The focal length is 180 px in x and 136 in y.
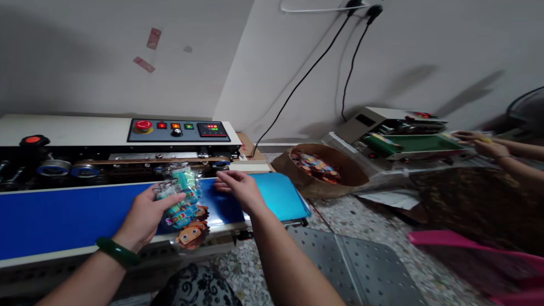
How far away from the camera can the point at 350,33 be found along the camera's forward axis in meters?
0.701

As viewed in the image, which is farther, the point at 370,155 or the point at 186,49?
the point at 370,155

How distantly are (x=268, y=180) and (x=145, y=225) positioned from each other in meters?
0.369

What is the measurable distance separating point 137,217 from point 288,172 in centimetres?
89.7

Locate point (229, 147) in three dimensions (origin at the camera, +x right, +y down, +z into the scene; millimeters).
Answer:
(-112, -16, 481)

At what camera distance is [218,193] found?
0.431m

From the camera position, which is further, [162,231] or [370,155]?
[370,155]

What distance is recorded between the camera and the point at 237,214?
46.7 cm

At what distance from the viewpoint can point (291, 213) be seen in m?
0.490

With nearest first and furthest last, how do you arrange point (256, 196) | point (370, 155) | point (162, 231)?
point (162, 231), point (256, 196), point (370, 155)

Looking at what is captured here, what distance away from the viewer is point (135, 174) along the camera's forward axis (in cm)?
34.3

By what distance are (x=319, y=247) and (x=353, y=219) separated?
448 millimetres

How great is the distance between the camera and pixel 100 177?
31.1cm

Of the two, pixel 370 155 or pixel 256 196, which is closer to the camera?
pixel 256 196

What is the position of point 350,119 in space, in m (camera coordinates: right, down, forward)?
(0.437, -0.272, 1.220)

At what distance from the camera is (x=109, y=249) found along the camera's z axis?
0.197 meters

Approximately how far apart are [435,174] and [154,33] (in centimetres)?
157.8

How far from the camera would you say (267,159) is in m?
1.299

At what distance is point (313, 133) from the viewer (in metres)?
1.262

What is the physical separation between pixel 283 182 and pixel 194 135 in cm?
30.6

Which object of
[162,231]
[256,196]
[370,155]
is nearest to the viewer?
[162,231]

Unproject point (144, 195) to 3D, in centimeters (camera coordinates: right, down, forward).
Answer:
(-20.4, 9.9, 25.9)

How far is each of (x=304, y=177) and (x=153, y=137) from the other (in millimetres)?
777
